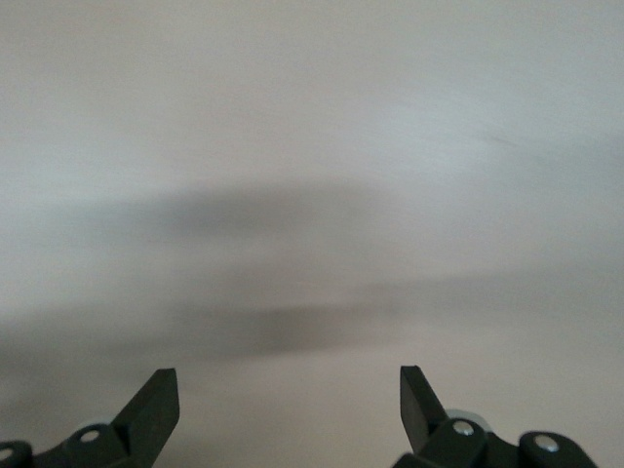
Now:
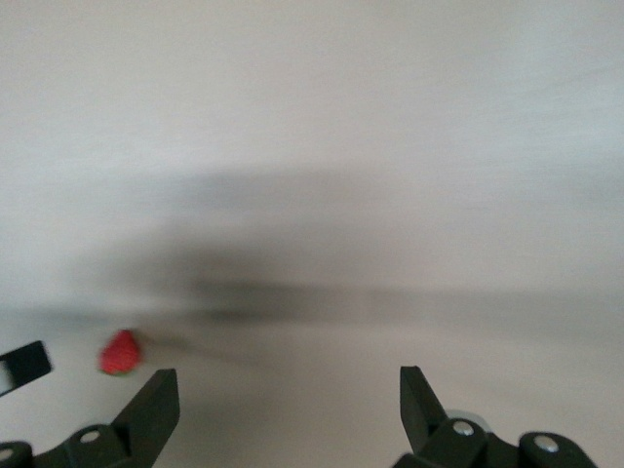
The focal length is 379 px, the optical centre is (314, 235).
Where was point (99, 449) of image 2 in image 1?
on the gripper
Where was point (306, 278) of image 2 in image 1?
[21, 326]
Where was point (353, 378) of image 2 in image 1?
[86, 418]
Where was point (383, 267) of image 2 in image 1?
[89, 306]
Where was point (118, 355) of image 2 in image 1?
out of view
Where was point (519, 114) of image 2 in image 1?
[171, 153]
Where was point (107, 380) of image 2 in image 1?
out of view
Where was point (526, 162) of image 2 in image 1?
[186, 196]
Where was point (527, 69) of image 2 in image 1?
[169, 113]
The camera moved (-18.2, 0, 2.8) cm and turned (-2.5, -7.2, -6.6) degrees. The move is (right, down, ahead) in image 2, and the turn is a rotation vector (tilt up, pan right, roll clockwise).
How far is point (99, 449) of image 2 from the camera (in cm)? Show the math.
Match in image 1: it moves with the camera, so can't triangulate
Depth ≈ 9.7 cm
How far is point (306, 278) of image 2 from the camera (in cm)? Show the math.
Match in image 1: (21, 326)
Lens distortion: small
With the camera's turn undone = (21, 326) rotated by (2.5, 7.2, 6.6) degrees = (86, 273)
Disparity in x = 86 - 306 = -220 px
Pixels from centre = 86 - 314 = -228 px
Depth = (focal length · move right - pixels from centre · move ahead) / disparity = (379 · (-18.2) - (-228) · 2.8) / (-220) = (-6897.8 - (-638.4)) / (-220) = -6259.4 / (-220) = 28.5 cm
